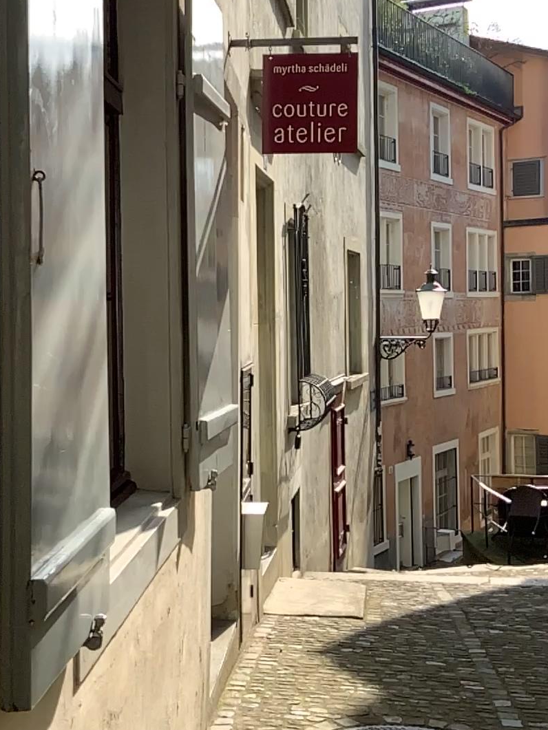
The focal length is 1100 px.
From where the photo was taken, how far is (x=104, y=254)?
2645 mm

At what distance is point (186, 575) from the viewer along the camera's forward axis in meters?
3.74

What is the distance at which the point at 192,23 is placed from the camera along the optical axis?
11.9 feet

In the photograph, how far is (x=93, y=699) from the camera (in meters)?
2.33

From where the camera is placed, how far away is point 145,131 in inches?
137

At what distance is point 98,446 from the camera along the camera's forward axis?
2269 mm

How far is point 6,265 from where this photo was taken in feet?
5.44
